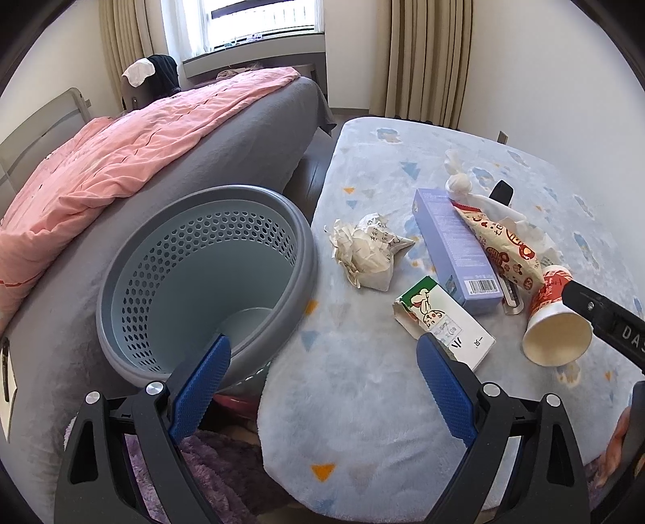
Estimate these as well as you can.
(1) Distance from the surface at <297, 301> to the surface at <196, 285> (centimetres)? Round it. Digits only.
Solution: 26
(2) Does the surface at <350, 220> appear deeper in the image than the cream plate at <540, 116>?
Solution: Not in frame.
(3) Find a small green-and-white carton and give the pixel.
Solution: <444, 329>
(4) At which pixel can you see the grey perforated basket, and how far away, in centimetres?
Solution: <202, 282>, 38 centimeters
